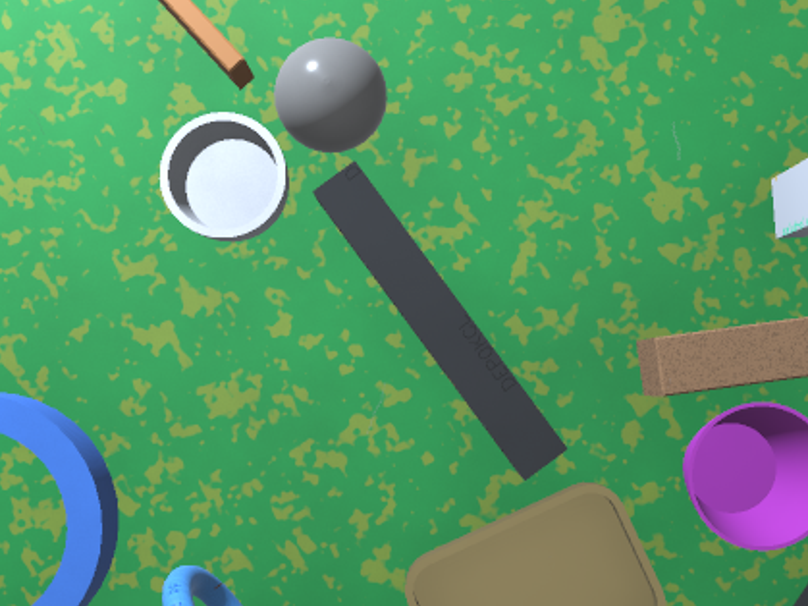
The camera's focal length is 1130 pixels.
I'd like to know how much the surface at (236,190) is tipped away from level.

0 degrees.

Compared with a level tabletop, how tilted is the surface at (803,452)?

79 degrees.

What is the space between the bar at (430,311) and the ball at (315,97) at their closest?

6 mm.

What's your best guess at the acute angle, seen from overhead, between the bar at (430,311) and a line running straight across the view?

54 degrees.

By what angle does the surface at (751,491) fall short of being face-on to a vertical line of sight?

0 degrees.

